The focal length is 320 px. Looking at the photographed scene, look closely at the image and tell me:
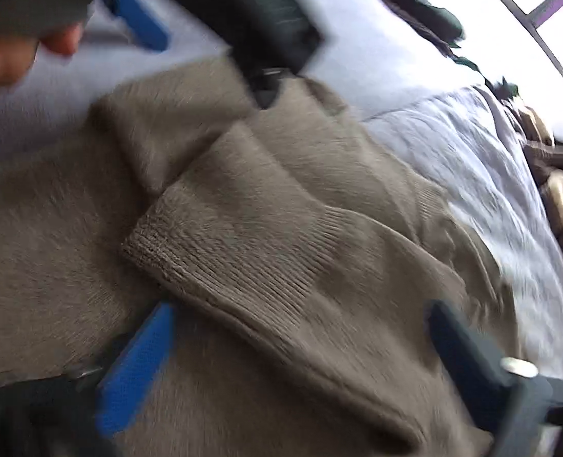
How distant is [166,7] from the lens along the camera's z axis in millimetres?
174

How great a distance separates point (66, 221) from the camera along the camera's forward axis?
0.094 metres

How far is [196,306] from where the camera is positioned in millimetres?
105

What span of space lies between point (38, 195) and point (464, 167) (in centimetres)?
35.1

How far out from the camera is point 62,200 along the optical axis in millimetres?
95

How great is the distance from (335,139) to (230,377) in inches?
5.65

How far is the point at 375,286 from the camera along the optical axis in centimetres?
14.9

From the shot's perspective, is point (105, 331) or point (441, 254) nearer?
point (105, 331)

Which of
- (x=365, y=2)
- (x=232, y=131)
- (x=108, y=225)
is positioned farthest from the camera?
(x=365, y=2)

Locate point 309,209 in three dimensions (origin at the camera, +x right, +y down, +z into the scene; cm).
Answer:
(1.3, -0.9, 14.7)

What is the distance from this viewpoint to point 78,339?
8.2 cm

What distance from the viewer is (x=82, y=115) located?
113 mm

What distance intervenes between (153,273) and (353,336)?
87 mm

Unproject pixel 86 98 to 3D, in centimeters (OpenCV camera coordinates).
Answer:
(-9.1, -5.9, 11.6)

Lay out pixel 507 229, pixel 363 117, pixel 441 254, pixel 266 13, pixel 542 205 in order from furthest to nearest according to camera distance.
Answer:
pixel 542 205 > pixel 507 229 > pixel 363 117 > pixel 441 254 > pixel 266 13

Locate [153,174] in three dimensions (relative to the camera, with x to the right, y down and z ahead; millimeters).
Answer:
(-51, -21, 118)

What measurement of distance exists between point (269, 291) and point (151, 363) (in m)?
0.053

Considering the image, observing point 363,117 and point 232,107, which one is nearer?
point 232,107

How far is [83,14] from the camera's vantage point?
0.076 m

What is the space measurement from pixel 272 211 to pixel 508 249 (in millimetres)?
284

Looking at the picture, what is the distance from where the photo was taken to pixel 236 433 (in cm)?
9.6

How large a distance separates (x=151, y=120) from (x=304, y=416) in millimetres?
140

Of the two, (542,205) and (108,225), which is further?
(542,205)
